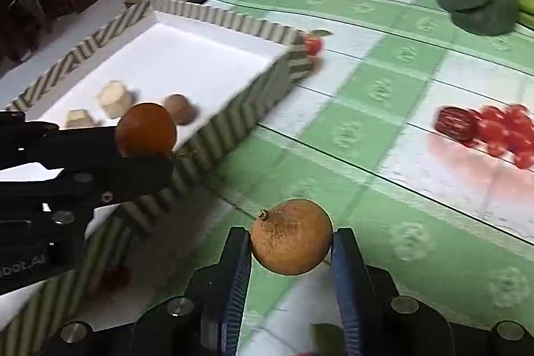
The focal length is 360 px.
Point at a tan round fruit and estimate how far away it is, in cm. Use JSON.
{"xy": [290, 235], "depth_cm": 11.4}
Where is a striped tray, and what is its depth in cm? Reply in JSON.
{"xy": [50, 301], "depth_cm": 15.6}
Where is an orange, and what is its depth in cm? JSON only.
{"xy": [144, 130], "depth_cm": 15.6}
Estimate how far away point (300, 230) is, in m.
0.115
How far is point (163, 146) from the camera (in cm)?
16.2
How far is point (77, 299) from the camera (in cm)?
17.2
